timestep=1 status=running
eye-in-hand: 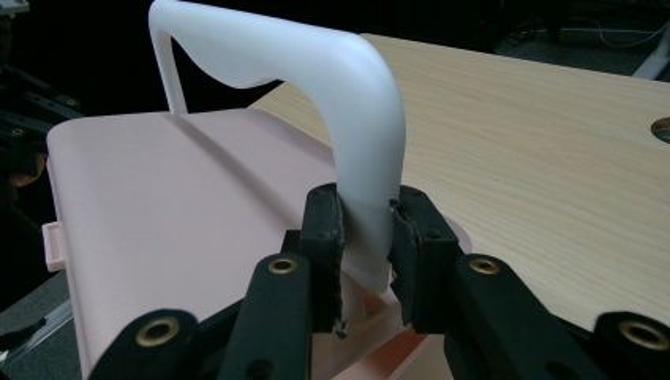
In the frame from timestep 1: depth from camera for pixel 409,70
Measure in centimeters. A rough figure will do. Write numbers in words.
Fifty-seven centimetres

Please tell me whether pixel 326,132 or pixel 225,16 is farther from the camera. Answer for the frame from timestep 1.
Pixel 326,132

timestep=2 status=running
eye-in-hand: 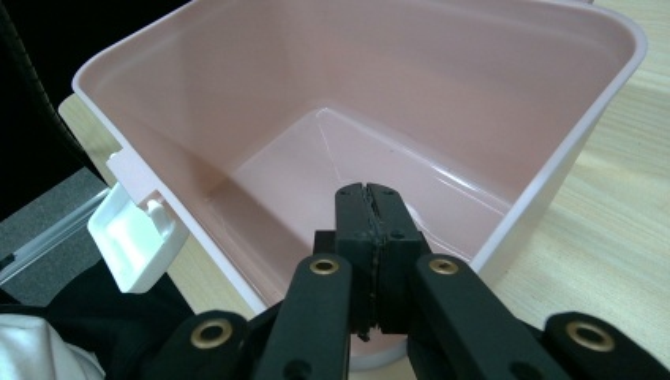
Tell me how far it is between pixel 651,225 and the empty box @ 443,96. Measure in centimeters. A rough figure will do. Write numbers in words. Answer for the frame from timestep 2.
Fourteen centimetres

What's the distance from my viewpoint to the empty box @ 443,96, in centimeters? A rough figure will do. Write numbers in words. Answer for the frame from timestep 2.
Twenty-one centimetres

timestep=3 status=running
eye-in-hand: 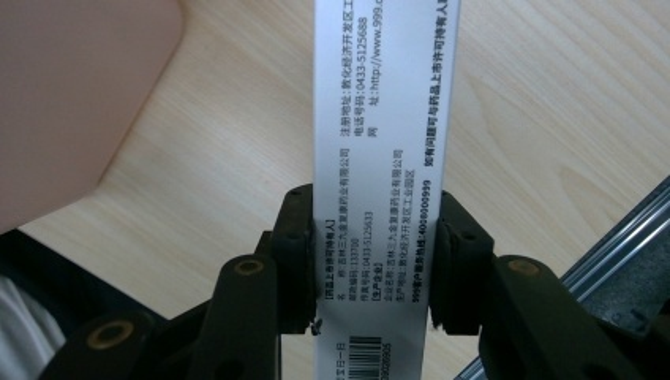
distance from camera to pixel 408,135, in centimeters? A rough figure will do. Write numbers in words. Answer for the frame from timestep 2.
Twenty-six centimetres

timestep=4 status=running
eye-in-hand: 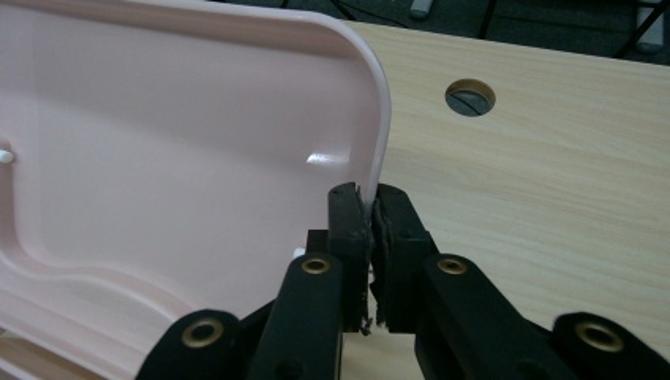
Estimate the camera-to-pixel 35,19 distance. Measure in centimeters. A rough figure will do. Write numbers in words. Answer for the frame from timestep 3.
Ten centimetres

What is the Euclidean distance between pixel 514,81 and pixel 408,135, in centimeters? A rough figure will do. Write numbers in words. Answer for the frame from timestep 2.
Ten centimetres

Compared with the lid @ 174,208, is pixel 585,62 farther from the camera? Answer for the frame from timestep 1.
Yes

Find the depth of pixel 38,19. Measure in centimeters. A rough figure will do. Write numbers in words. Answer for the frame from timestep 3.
Eleven centimetres

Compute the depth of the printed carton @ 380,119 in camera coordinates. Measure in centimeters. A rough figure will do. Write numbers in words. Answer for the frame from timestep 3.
Eight centimetres

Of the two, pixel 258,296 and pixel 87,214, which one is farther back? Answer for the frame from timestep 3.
Pixel 87,214

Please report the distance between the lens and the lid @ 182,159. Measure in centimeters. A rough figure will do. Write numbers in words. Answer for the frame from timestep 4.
Nineteen centimetres

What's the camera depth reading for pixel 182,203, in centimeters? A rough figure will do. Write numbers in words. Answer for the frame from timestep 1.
Sixteen centimetres

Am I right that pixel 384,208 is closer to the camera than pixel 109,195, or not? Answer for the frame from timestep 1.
Yes

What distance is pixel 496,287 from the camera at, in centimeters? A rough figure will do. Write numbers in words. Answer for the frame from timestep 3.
Seven centimetres

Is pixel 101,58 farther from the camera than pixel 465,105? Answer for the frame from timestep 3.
No

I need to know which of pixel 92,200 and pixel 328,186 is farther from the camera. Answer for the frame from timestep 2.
Pixel 92,200

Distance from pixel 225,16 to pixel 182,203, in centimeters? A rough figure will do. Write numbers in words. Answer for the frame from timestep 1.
Eight centimetres

